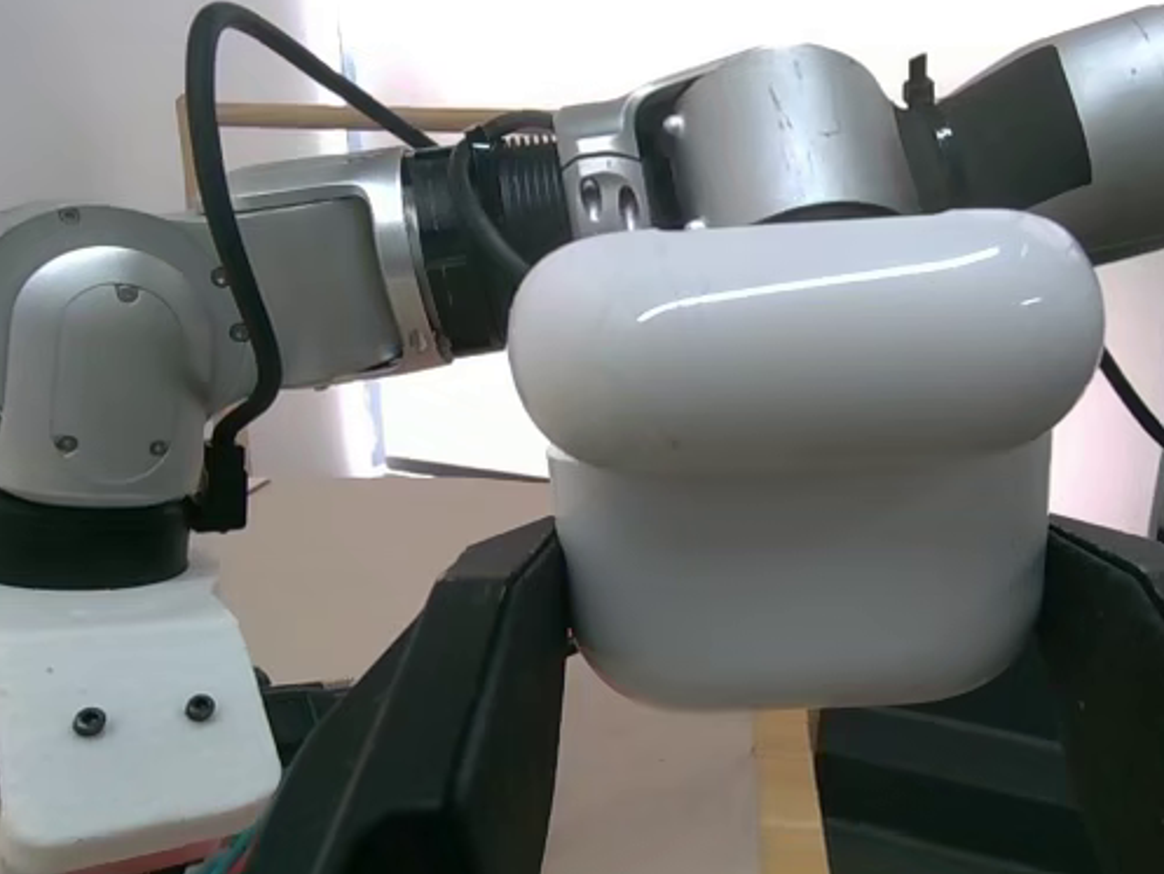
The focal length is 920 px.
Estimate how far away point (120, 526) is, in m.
0.215
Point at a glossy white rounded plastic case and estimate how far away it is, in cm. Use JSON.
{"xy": [795, 415], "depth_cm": 7.7}
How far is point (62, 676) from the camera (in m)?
0.184
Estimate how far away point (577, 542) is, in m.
0.092
